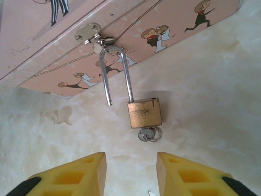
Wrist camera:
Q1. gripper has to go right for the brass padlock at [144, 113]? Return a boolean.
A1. True

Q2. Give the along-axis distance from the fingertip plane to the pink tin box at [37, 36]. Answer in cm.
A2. Around 8.5 cm

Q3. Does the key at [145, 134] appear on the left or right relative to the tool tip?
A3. Right

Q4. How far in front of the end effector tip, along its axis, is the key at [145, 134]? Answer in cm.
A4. Around 6.4 cm

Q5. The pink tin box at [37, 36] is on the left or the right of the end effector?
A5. Left

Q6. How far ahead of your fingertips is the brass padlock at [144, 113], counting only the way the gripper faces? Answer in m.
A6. Around 0.055 m

